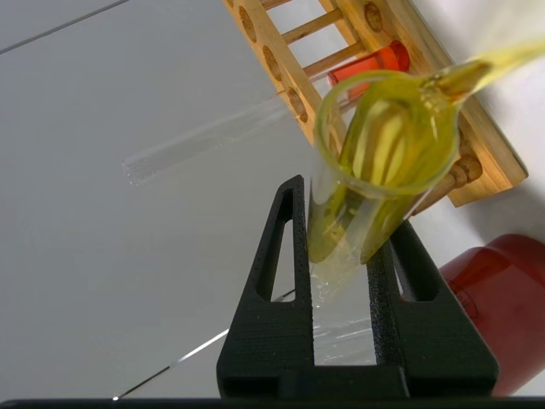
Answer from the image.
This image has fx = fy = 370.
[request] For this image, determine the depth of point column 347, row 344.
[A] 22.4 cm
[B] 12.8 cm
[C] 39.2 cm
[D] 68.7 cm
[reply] [C]
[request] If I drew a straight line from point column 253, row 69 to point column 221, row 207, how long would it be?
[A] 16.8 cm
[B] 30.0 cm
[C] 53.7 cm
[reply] [A]
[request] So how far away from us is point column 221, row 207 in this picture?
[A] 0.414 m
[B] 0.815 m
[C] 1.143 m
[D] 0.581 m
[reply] [A]
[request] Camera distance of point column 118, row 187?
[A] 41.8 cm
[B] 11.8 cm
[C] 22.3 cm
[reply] [A]
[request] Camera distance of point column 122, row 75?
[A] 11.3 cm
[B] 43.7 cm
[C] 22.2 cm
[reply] [B]
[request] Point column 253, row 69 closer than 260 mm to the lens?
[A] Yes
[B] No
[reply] [B]
